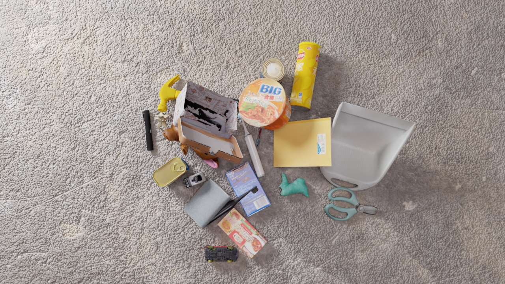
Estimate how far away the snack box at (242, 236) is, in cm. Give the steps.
Edges: (225, 215), (259, 250)
Actual size parallel to the image plane: about 15.5 cm
Size in the image = sqrt((259 - 225)^2 + (250 - 215)^2) = 49 px
Focal length: about 360 px
Distance from the camera = focal length * actual size / size in the image = 360 * 15.5 / 49 = 113.9 cm
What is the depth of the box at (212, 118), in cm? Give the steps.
Edges: (172, 124), (242, 153)
Actual size parallel to the image plane: about 21.3 cm
Size in the image = sqrt((242 - 172)^2 + (153 - 124)^2) = 76 px
Distance from the camera = focal length * actual size / size in the image = 360 * 21.3 / 76 = 100.9 cm
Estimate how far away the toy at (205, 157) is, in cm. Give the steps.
Edges: (165, 129), (216, 167)
Actual size parallel to the image plane: about 19.8 cm
Size in the image = sqrt((216 - 165)^2 + (167 - 129)^2) = 64 px
Distance from the camera = focal length * actual size / size in the image = 360 * 19.8 / 64 = 111.4 cm
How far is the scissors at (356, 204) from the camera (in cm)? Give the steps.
Edges: (328, 198), (377, 209)
Actual size parallel to the image plane: about 16.1 cm
Size in the image = sqrt((377 - 328)^2 + (209 - 198)^2) = 50 px
Distance from the camera = focal length * actual size / size in the image = 360 * 16.1 / 50 = 115.9 cm
